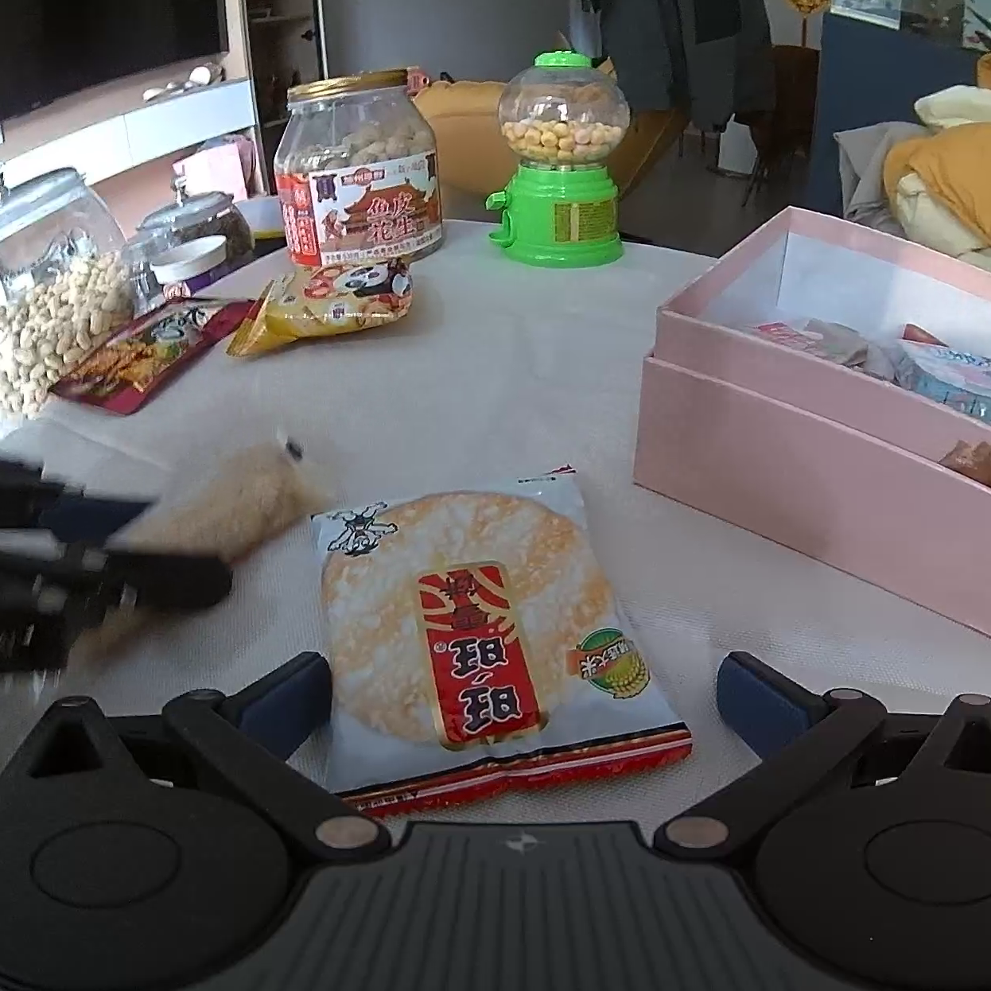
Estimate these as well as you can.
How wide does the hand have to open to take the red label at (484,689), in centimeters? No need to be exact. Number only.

2

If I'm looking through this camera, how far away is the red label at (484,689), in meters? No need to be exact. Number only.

0.13

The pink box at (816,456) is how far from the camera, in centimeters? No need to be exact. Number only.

16

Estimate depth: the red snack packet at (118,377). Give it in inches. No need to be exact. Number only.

11

